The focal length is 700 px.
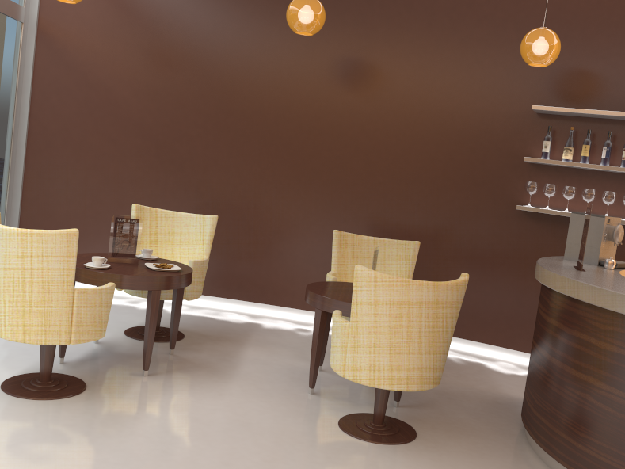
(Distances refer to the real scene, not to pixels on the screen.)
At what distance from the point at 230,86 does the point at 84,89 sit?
1.42 metres

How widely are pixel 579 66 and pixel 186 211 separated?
12.8ft

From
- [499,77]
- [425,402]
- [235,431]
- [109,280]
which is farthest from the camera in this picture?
[499,77]

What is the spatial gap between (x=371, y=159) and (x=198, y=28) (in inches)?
82.8

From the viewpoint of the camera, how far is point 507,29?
6256 mm

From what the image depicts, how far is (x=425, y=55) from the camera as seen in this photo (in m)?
6.51

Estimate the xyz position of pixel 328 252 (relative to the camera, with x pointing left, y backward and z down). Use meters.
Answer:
(-0.16, -6.85, 0.17)

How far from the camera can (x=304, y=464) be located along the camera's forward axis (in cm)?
363

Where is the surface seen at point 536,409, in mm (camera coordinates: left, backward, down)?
(-1332, -4141, 1042)

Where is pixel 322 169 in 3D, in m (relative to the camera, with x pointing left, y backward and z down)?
(-0.10, -6.80, -0.63)

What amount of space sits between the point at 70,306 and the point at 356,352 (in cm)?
161

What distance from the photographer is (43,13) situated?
685 centimetres

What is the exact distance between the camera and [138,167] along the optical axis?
274 inches

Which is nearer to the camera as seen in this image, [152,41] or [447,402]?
[447,402]

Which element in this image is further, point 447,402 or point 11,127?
point 11,127

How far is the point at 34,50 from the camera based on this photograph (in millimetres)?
6871

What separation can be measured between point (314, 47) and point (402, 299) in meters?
3.66

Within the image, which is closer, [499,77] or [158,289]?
[158,289]

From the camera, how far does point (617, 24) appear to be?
5.84m

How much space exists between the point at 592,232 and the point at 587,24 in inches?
87.1

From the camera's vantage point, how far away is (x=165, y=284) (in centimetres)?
467

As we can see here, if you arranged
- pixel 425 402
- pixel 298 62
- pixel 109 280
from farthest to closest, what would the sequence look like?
pixel 298 62 > pixel 425 402 > pixel 109 280

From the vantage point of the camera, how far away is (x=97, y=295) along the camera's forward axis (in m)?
4.06
